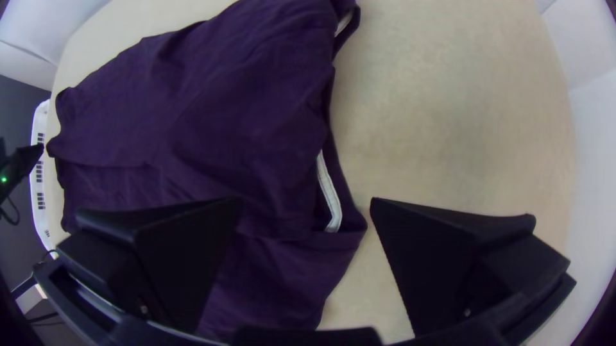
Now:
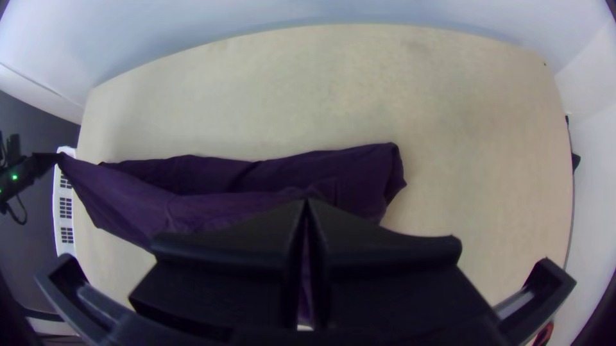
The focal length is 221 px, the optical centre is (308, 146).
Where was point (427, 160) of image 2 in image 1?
[387, 8]
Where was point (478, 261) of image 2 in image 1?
[477, 134]
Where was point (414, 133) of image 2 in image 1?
out of view
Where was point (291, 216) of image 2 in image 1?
on the gripper
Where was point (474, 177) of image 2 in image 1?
[448, 32]
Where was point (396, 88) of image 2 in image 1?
out of view
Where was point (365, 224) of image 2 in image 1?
on the gripper
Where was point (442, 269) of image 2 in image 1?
on the gripper
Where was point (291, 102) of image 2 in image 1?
out of view
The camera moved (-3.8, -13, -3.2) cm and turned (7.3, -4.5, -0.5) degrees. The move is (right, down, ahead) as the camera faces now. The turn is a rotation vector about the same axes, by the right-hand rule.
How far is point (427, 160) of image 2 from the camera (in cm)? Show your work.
In image 1: (387, 8)
Lens distortion: too large to triangulate
Estimated depth ~ 22.1 cm
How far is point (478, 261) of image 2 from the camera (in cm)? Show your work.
In image 1: (477, 134)
Lens distortion: too large to triangulate
Estimated depth ~ 17.9 cm
